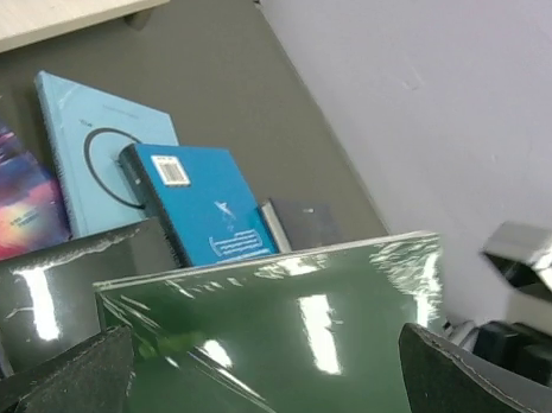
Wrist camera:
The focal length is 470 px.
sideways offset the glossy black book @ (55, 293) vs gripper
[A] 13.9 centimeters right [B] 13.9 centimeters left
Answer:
B
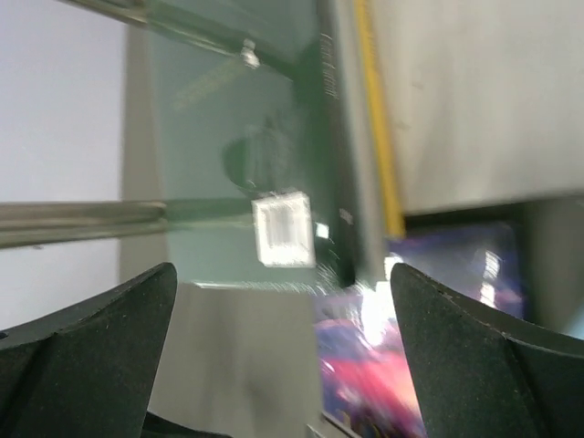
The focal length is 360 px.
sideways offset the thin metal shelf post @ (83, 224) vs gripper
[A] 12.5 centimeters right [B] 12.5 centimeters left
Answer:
B
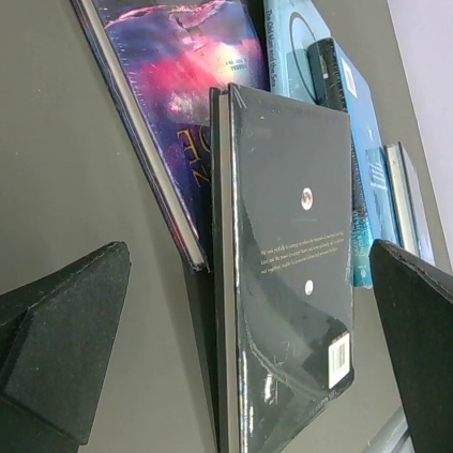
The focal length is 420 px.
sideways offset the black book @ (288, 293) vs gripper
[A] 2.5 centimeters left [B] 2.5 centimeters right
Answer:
B
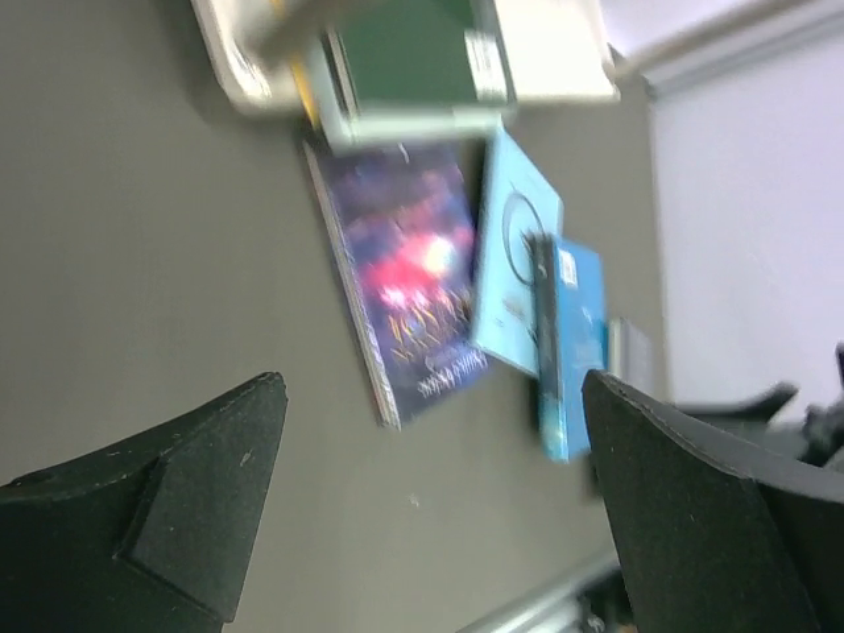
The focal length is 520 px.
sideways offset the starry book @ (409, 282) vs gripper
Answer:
1.8 centimeters left
